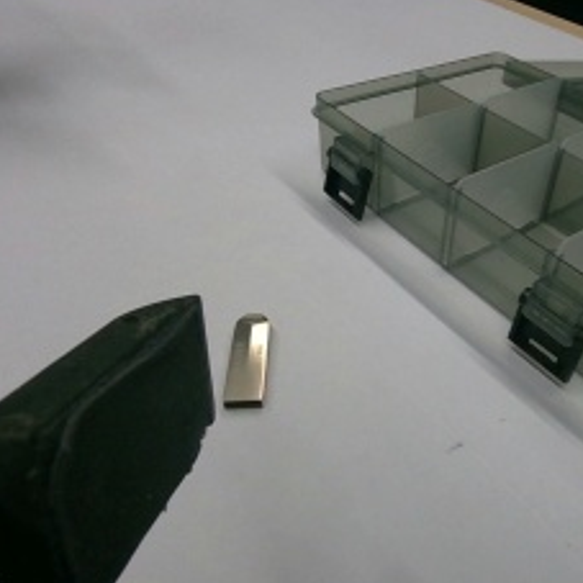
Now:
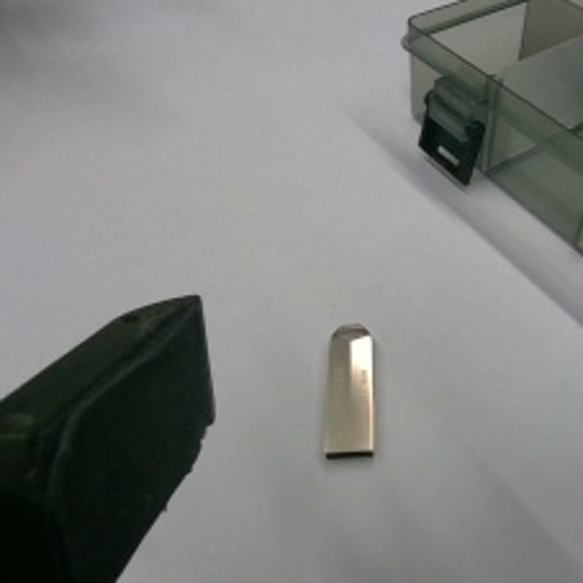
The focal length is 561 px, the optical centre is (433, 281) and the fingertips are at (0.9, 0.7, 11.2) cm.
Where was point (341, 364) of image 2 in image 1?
[242, 341]
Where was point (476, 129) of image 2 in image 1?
[365, 175]
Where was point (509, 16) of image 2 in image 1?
[402, 97]
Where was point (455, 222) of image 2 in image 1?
[348, 246]
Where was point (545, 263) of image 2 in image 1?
[418, 276]
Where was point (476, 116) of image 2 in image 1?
[364, 164]
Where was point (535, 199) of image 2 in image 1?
[414, 232]
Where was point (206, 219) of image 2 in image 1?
[141, 240]
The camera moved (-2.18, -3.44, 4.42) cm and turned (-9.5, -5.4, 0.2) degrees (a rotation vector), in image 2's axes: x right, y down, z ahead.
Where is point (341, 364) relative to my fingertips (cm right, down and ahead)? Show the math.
In image 1: (242, 341)
Lens distortion: small
Without the rotation = (242, 341) rotated by (9.5, 5.4, -0.2) degrees = (300, 248)
Shift in y = 248 - 364 = -116 px
Pixels from centre = 248 - 281 = -33 px
Depth = (focal length * move down - pixels from centre * move ahead) / shift = (561 * (-3.44) - (-33) * 4.42) / (-116) = (-1929.84 - (-145.86)) / (-116) = -1783.98 / (-116) = 15.4 cm
Right of the camera = (x - centre x) * depth / focal length = (341 - 433) * 15.4 / 561 = -2.5 cm
Down from the camera = (y - centre y) * depth / focal length = (364 - 281) * 15.4 / 561 = 2.3 cm
Offset = (right, down, depth) - fingertips = (-2.5, 2.3, 15.4) - (0.9, 0.7, 11.2) = (-3.4, 1.6, 4.2) cm
Between the fingers? no
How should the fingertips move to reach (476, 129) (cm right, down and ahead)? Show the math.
In image 1: (365, 175)
Lens distortion: small
Without the rotation = (365, 175) rotated by (9.5, 5.4, -0.2) degrees = (416, 76)
Shift in x = 416 - 476 = -60 px
Pixels from centre = 416 - 433 = -17 px
Depth = (focal length * move right - pixels from centre * move ahead) / shift = (561 * (-2.18) - (-17) * 4.42) / (-60) = (-1222.98 - (-75.14)) / (-60) = -1147.84 / (-60) = 19.1 cm
Right of the camera = (x - centre x) * depth / focal length = (476 - 433) * 19.1 / 561 = 1.5 cm
Down from the camera = (y - centre y) * depth / focal length = (129 - 281) * 19.1 / 561 = -5.2 cm
Offset = (right, down, depth) - fingertips = (1.5, -5.2, 19.1) - (0.9, 0.7, 11.2) = (0.6, -5.9, 7.9) cm
Between the fingers? no
